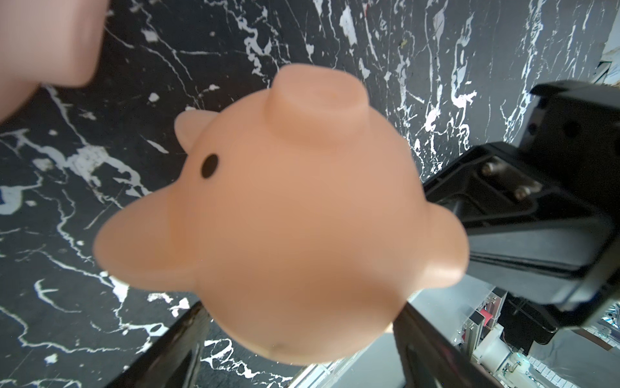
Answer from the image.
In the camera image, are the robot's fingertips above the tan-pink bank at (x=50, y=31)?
No

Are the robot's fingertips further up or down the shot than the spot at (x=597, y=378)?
Up

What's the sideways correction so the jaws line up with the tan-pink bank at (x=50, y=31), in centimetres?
Left: 5.1 centimeters

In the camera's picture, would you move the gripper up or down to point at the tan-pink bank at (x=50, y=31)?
Up

